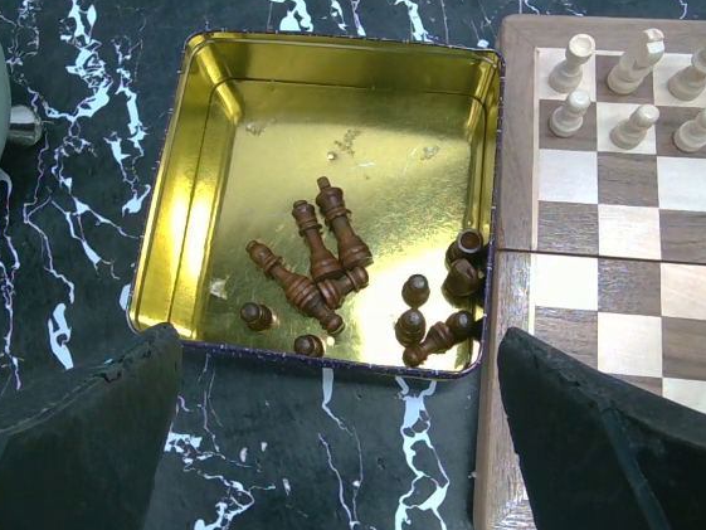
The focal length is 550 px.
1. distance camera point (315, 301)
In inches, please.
11.4 in
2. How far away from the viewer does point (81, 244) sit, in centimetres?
32.7 cm
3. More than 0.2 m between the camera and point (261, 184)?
Yes
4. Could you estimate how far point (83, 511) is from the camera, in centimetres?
9.3 cm
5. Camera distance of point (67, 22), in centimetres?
36.7 cm
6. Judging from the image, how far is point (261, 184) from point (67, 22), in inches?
7.5 in
